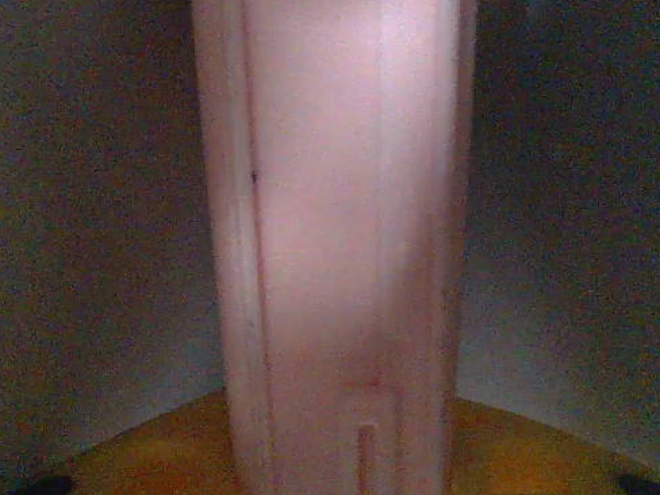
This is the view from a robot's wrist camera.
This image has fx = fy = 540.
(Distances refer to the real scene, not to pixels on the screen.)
Pixel (434, 64) to pixel (326, 476), how far? A rough figure will do.
4 cm
What distance is pixel (249, 276) from the camera at? A rough figure will do.
5 cm
Find the distance between pixel (428, 460) and the camera. A rough figure will do.
6 cm
10 cm: is pixel (326, 476) farther than that from the camera?
no
Give the depth of pixel (290, 300) relative to the camera. A rough figure will do.
5 cm
Please tell me the depth of pixel (434, 64) as seen from the camera. A rough figure will do.
5 cm
depth of pixel (309, 304)
A rough figure will do.
5 cm
what is distance of pixel (269, 310) to the camera
A rough figure will do.
5 cm
